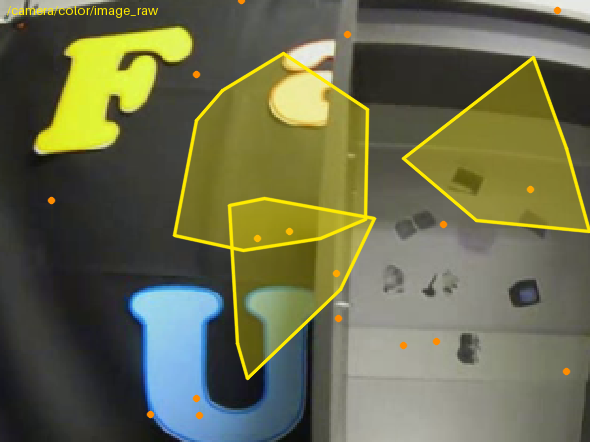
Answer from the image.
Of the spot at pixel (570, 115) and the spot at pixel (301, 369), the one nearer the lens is the spot at pixel (570, 115).
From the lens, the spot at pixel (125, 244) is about 821 mm away.
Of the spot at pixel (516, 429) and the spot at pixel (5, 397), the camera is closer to the spot at pixel (516, 429).
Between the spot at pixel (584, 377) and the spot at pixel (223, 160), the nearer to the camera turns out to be the spot at pixel (584, 377).
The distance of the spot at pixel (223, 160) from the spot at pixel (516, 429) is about 700 mm.
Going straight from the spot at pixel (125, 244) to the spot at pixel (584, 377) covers 790 mm.
